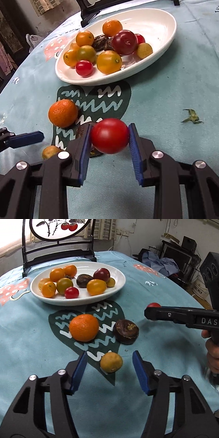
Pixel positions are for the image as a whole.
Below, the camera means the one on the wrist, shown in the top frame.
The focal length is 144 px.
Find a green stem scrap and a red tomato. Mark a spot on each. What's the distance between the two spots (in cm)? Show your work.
Green stem scrap: at (191, 118), depth ≈ 13.3 cm
Red tomato: at (109, 135), depth ≈ 10.4 cm
Offset in the image plane ≈ 8.6 cm
Depth offset = 13.3 - 10.4 = 2.9 cm
Total distance = √(offset in the image plane² + depth offset²) = √(8.6² + 2.9²) = 9.1 cm
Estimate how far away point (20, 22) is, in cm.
127.8
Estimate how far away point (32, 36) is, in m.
1.110
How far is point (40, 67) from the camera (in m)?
0.401
